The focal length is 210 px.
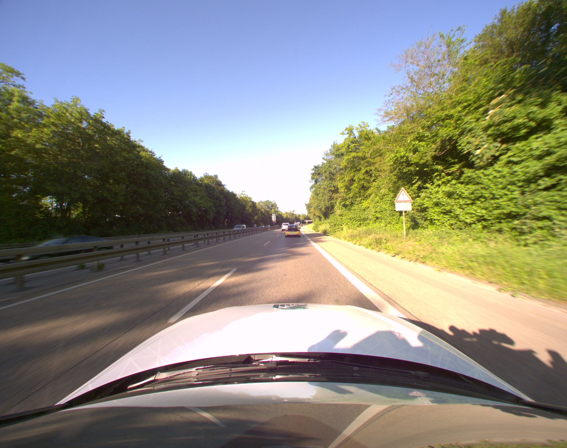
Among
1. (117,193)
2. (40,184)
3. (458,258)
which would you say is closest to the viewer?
(458,258)

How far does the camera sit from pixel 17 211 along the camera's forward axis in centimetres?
1798

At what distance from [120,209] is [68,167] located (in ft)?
27.6

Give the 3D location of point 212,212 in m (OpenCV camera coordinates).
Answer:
(-19.05, -2.63, 53.95)

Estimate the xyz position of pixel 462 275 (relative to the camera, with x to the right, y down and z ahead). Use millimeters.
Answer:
(4884, 1464, 5909)

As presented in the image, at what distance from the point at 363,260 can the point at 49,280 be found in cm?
1060

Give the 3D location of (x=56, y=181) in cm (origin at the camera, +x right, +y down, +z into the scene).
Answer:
(-2122, -370, 1949)

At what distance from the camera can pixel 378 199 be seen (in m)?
19.4

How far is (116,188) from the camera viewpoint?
22198 mm

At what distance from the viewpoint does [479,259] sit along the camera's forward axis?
5745 millimetres

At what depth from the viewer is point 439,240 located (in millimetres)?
9003

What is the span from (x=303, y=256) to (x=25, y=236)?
25.7 metres

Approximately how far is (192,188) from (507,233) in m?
46.6

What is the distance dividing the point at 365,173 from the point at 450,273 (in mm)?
21723

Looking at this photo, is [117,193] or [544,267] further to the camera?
[117,193]

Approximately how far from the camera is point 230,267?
756 cm

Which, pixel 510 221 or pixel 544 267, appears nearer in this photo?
pixel 544 267

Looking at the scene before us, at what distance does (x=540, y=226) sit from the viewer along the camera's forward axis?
6.94m

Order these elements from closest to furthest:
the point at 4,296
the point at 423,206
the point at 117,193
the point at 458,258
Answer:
the point at 4,296 → the point at 458,258 → the point at 423,206 → the point at 117,193

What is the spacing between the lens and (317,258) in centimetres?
919

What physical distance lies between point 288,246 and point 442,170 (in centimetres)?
1018

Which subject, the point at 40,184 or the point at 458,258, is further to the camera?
the point at 40,184

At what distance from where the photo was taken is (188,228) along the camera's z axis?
148 ft
